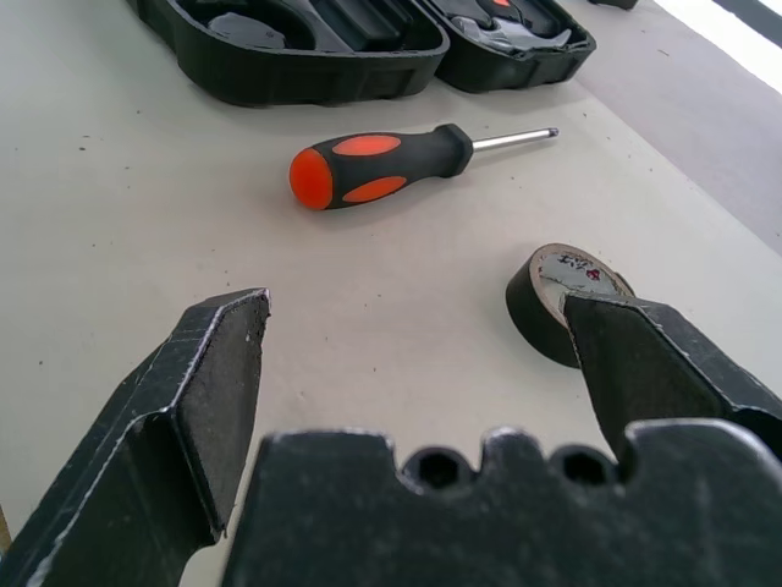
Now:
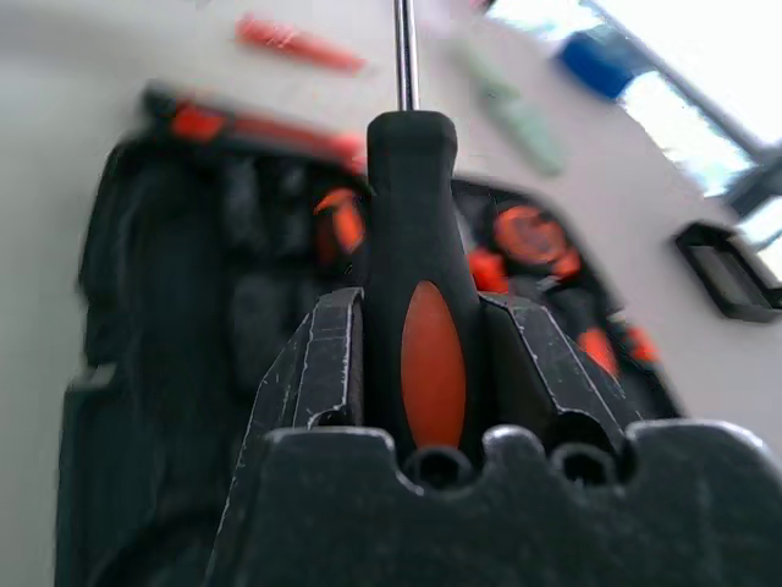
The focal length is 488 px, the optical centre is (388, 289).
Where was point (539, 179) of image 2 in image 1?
out of view
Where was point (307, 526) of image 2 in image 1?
on the gripper
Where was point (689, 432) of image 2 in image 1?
on the gripper
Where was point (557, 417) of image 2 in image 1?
on the gripper
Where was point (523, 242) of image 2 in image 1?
out of view
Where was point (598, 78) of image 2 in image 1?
out of view
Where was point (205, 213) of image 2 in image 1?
out of view
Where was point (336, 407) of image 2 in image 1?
on the gripper
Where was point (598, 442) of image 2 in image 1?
on the gripper
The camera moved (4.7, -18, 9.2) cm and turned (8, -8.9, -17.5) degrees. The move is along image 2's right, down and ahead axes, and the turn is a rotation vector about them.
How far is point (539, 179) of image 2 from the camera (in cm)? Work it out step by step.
Same point in image 1: out of view, so can't triangulate
Estimated depth ~ 42.6 cm
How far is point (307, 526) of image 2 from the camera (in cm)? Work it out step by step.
Same point in image 1: it moves with the camera, so can't triangulate
Estimated depth ~ 5.0 cm
